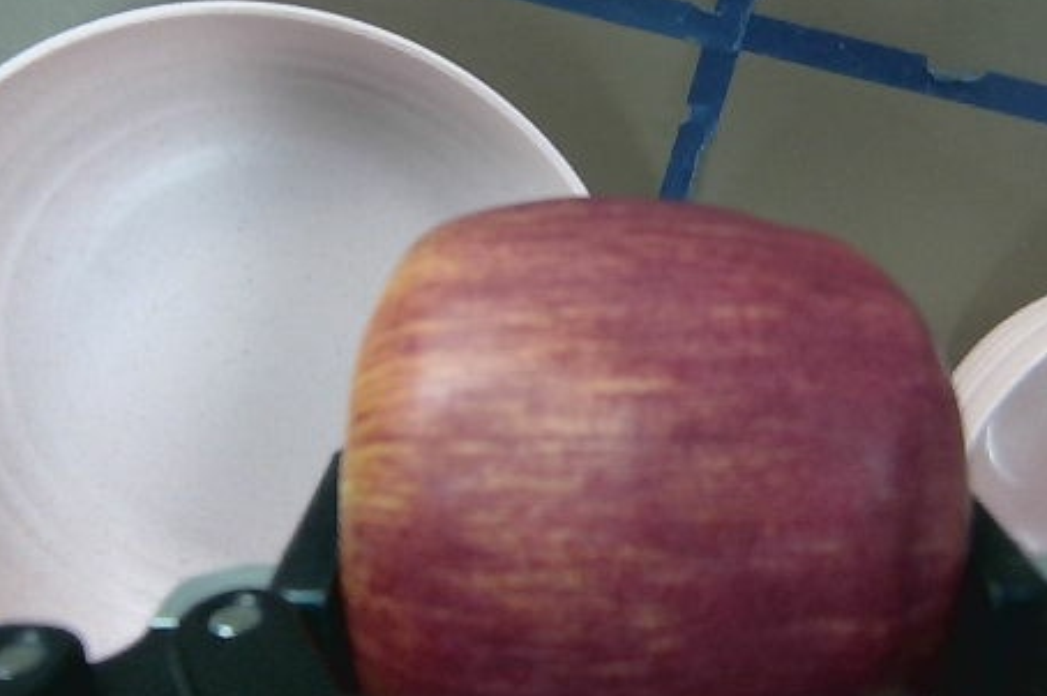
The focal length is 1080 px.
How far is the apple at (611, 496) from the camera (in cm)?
12.4
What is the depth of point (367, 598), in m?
0.116
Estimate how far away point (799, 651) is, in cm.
10.8
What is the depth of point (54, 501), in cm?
29.4
